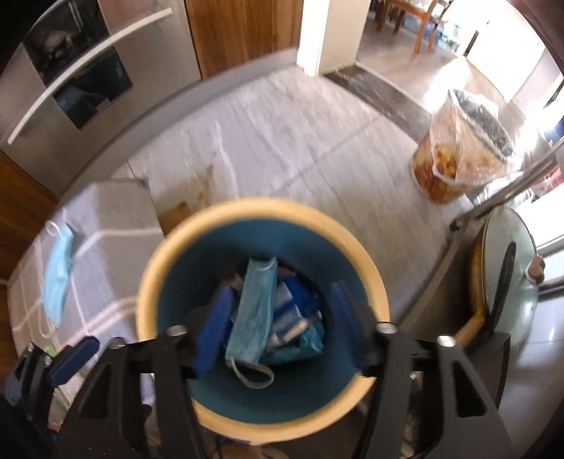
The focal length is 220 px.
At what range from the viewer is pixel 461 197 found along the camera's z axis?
1.787ft

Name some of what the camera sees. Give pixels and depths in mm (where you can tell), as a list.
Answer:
- bag-lined food-waste bin (458, 155): 335 mm
- light blue face mask (254, 311): 284 mm
- lid (495, 247)

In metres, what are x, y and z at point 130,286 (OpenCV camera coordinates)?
(-0.207, 0.073, 0.239)

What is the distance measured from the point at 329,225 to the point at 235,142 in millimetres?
461

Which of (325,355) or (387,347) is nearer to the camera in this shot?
(387,347)

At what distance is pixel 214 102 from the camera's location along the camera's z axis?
2.046 feet

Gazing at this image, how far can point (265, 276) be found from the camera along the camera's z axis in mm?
302

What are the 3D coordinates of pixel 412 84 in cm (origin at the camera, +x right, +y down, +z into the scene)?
(66.1, -75.6, 75.6)

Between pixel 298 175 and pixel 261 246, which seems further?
pixel 298 175

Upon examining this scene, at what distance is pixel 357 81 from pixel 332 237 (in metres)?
0.845

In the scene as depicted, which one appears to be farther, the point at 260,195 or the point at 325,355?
the point at 260,195

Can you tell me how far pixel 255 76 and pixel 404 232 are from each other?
2.396 feet

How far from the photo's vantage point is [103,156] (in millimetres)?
458

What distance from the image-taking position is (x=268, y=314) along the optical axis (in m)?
0.286

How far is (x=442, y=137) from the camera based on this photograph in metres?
0.361

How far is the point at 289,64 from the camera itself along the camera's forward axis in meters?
0.699

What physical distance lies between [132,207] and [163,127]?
416 millimetres

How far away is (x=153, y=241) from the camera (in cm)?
31.6
